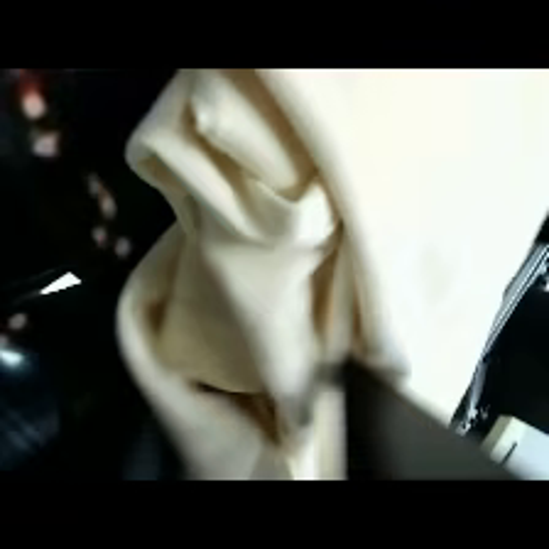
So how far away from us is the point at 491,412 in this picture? Looks like 582 mm.
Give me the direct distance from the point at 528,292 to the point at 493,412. About 130 mm, straight-line.
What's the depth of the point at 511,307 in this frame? The camera is 520 mm from the point at 511,307.
